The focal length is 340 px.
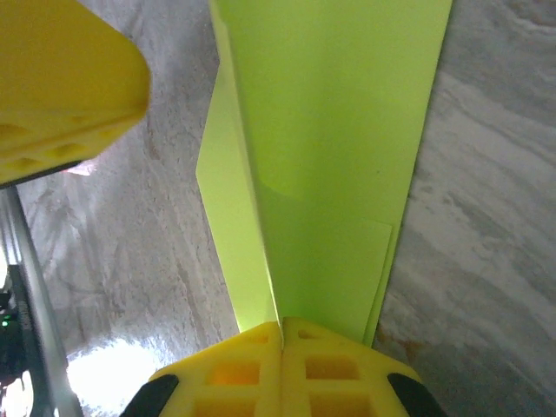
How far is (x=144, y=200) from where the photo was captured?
181mm

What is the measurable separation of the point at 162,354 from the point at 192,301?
34 mm

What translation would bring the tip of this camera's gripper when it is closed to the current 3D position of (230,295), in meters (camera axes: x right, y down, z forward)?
(-0.019, -0.004, 0.030)

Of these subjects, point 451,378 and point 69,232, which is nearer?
point 451,378

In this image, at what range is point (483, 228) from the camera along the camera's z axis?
0.070 metres

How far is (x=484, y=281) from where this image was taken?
69 millimetres

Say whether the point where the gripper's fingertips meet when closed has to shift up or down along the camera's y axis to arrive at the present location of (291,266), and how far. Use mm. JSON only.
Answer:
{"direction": "up", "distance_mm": 18}

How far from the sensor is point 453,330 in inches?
2.83

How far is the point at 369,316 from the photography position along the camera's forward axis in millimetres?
85

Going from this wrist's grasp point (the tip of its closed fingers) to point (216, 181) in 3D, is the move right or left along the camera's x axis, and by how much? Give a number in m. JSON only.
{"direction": "left", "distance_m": 0.026}

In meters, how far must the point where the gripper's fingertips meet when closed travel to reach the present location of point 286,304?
0.011

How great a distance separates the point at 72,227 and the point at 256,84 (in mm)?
217

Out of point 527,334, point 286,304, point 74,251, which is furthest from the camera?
point 74,251

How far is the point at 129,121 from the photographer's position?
0.083 metres

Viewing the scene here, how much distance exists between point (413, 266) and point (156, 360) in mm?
128

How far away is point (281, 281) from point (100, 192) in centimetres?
17.8

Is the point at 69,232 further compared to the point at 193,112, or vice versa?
the point at 69,232

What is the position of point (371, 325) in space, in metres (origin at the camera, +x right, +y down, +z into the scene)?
(0.023, 0.029, 0.085)

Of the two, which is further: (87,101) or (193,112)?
(193,112)

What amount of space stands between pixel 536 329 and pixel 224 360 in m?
0.061

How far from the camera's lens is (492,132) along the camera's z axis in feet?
0.233

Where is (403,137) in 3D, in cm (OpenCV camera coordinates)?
(3.1, -1.8, 8.4)

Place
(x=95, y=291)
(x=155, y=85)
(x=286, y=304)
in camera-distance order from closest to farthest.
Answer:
(x=286, y=304), (x=155, y=85), (x=95, y=291)

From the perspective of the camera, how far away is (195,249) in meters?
0.142

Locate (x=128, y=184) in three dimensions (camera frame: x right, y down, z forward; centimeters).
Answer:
(-8.9, -1.4, 19.8)

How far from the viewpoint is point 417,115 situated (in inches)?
3.23

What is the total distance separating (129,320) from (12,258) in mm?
347
